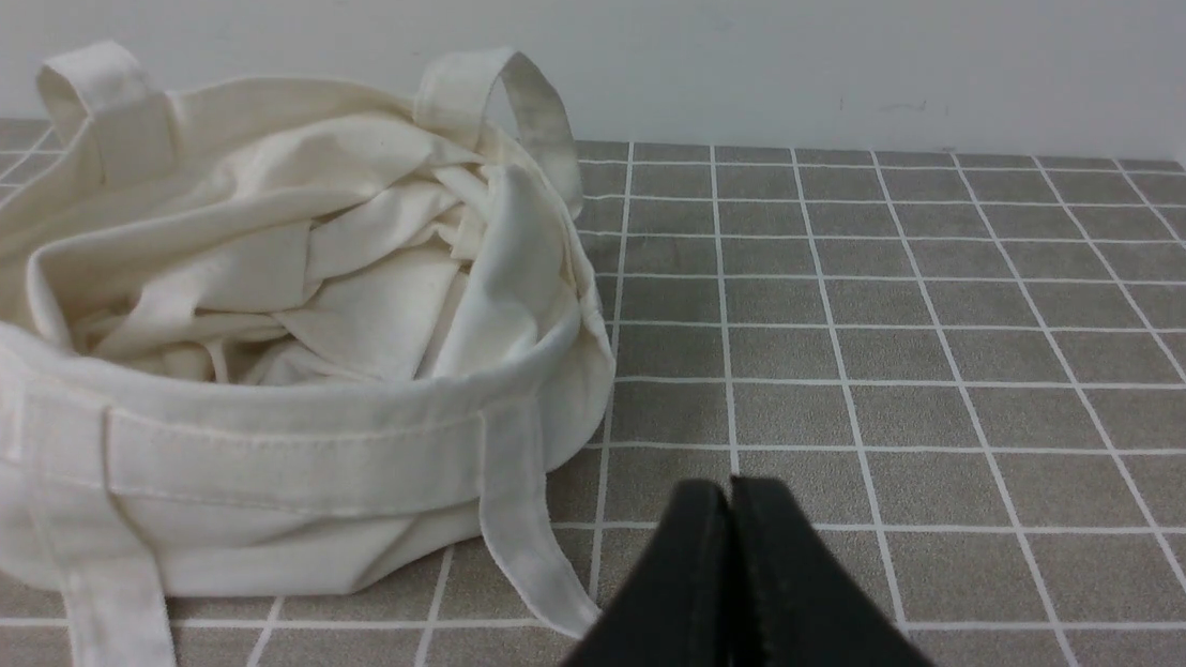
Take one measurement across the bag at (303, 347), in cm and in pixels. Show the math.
Real size ≈ 18.1 cm
Edge pixels: (303, 79), (303, 594)
Apparent size = 594 − 79 = 515 px
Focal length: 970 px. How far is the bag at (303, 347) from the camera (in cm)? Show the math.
Depth = focal length × real size / apparent size = 970 × 18.1 / 515 = 34.1 cm
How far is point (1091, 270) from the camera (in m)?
0.524
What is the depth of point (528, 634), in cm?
29.2
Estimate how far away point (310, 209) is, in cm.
35.5
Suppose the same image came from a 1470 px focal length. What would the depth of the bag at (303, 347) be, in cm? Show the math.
Depth = focal length × real size / apparent size = 1470 × 18.1 / 515 = 51.7 cm
